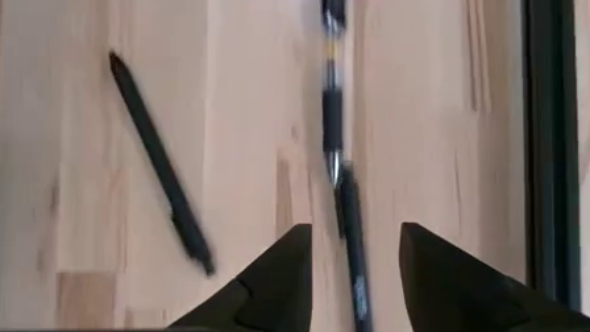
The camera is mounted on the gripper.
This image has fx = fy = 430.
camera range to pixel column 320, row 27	25 cm
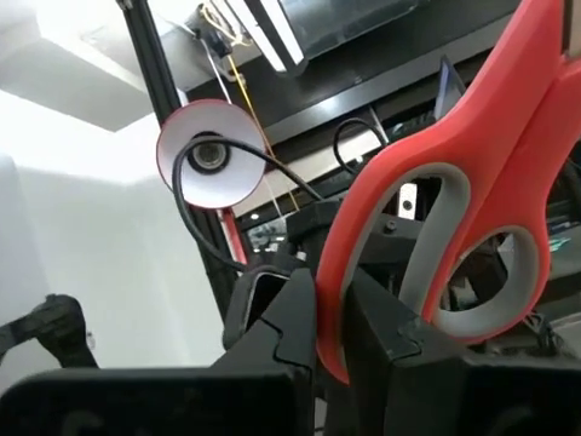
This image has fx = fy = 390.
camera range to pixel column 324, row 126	341 cm
